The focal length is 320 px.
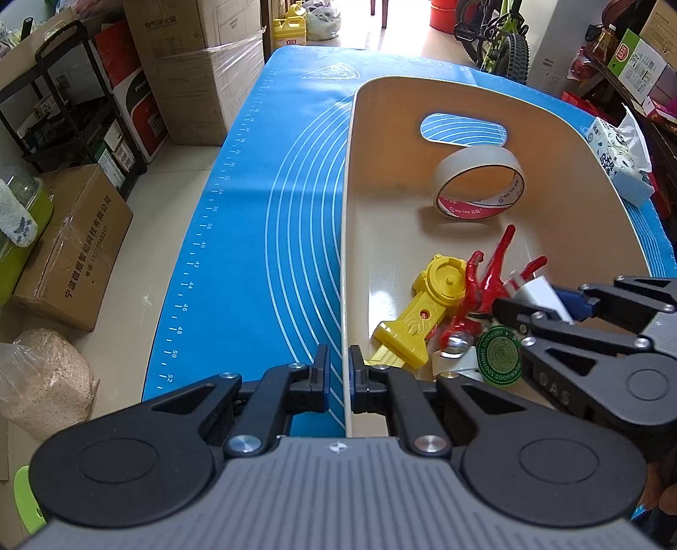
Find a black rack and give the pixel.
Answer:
(63, 105)

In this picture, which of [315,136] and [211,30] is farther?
[211,30]

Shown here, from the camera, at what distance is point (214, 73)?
2.272ft

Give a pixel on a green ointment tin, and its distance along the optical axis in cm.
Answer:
[499,360], 20.5 cm

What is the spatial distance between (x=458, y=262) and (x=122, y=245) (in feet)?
2.955

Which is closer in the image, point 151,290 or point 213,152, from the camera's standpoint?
point 151,290

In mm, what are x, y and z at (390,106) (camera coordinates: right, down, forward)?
(39, -129, 215)

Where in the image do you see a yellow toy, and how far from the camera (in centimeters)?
(423, 313), 22.4 centimeters

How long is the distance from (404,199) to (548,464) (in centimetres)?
26.8

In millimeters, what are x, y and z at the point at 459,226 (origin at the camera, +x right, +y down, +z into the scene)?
(112, -47, 278)

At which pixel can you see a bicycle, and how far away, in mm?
[503,42], 534 mm

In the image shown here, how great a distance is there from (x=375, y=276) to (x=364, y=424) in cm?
11.5

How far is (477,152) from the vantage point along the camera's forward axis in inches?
8.55

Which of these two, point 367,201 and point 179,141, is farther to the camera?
point 179,141

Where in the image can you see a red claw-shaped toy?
(486,279)

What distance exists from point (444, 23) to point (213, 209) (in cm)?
218.1

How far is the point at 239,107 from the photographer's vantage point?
906 millimetres

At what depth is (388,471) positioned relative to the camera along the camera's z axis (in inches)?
1.90

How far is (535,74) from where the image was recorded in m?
1.056

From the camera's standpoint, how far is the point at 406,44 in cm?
138.7

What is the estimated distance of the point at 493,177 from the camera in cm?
26.1

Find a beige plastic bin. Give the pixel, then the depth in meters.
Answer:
(423, 84), 0.200 meters

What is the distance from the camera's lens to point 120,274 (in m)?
0.721
